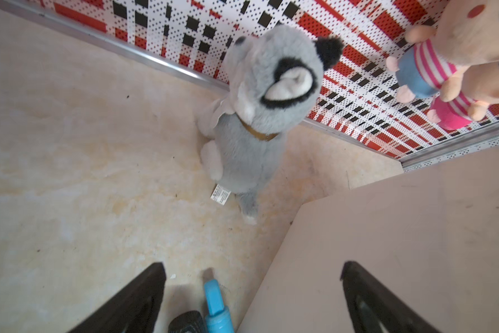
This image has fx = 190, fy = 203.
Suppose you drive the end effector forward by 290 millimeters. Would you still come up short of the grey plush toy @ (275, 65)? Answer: no
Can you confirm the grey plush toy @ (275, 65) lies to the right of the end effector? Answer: yes
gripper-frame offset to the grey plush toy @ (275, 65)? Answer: right: 21 millimeters / up: 87 millimeters / forward: 135 millimeters
